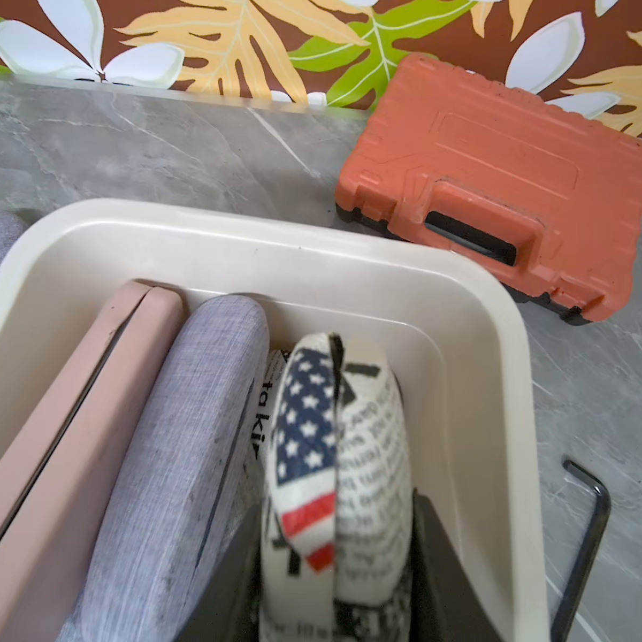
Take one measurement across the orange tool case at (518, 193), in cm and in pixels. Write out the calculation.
Physical size ≈ 25.9 cm
Endpoints: (366, 128), (636, 244)
Size in the image = √((636 - 366)² + (244 - 128)²) = 294 px
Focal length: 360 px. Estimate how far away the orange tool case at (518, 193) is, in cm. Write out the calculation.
Distance = focal length · physical size / size in the image = 360 · 25.9 / 294 = 31.7 cm
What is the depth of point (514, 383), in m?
0.15
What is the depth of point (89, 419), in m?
0.15
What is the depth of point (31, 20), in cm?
39.4
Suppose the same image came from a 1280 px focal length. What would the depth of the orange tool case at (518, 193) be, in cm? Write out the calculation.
Distance = focal length · physical size / size in the image = 1280 · 25.9 / 294 = 112.8 cm
